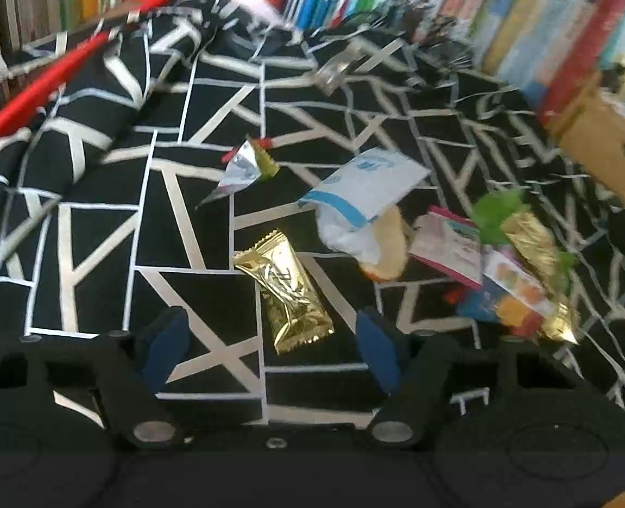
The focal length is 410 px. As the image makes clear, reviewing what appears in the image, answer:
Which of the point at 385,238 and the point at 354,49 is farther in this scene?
the point at 354,49

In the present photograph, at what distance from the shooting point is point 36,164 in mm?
234

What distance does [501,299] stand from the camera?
0.27 metres

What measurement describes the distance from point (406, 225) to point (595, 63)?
1.077ft

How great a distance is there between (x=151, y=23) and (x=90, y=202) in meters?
0.18

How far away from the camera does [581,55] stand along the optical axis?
0.36 meters

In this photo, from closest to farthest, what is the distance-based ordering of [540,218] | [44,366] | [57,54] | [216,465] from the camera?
[216,465], [44,366], [57,54], [540,218]

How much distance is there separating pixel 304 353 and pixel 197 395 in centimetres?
7.2

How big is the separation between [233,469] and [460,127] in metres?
0.44

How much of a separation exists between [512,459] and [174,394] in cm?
21.1

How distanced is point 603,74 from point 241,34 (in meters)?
0.43

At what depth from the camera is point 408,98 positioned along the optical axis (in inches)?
16.43

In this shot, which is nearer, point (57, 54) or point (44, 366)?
point (44, 366)

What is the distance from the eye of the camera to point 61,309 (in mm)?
225

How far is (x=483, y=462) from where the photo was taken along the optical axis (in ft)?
0.17

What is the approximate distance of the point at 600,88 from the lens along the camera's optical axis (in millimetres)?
375

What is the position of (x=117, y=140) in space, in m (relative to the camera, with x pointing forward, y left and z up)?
(0.294, 0.158, 0.090)

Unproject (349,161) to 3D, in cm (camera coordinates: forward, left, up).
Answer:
(33.5, -3.2, 7.8)

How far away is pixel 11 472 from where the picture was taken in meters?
0.04

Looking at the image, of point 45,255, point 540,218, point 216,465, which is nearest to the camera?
point 216,465

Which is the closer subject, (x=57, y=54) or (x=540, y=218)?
(x=57, y=54)

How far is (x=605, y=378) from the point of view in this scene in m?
0.30

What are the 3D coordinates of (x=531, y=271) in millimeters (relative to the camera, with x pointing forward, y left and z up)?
(275, -166, -16)
